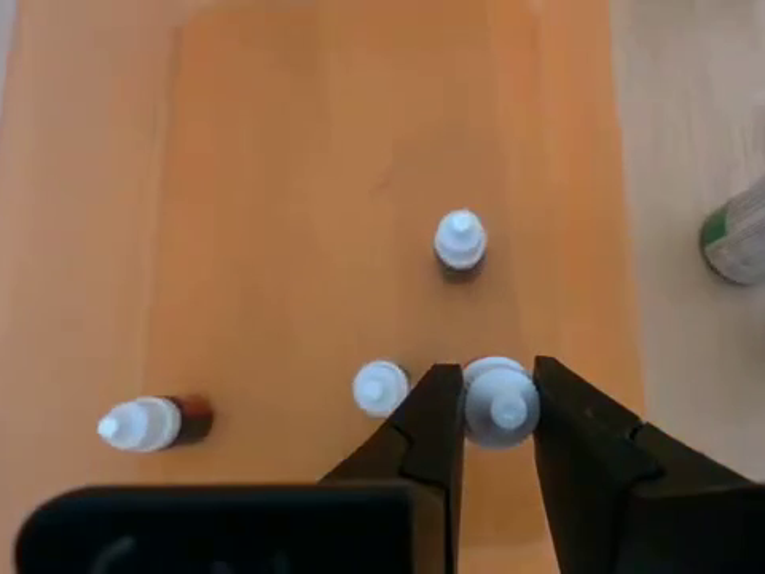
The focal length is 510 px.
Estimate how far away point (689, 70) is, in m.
0.225
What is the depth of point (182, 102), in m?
0.225
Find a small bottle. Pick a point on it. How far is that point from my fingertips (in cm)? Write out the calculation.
Where the fingertips would meet: pixel (496, 376), depth ≈ 10.9 cm
Small bottle: pixel (153, 423), depth ≈ 17.1 cm
Ahead = object depth - fingertip depth = 17.1 - 10.9 = 6.2 cm
Right of the fingertips ≈ -10.9 cm
Down from the fingertips ≈ 2.7 cm
Straight-line distance = sqrt(ahead^2 + right^2 + down^2) = sqrt(6.2^2 + (-10.9)^2 + 2.7^2) = 12.8 cm
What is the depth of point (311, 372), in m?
0.203
